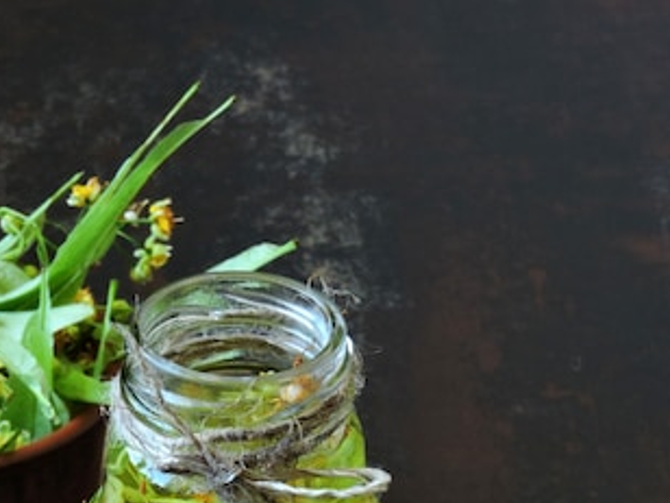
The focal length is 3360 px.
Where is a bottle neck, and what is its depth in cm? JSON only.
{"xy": [236, 382], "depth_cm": 69.7}
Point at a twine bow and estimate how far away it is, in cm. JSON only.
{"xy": [242, 451], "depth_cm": 70.3}
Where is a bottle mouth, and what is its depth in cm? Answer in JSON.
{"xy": [242, 334], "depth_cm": 73.4}
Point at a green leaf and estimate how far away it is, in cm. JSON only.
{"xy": [112, 207], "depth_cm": 89.6}
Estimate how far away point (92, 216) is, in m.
0.898
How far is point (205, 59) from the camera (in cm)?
117.7
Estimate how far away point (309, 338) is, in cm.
72.9
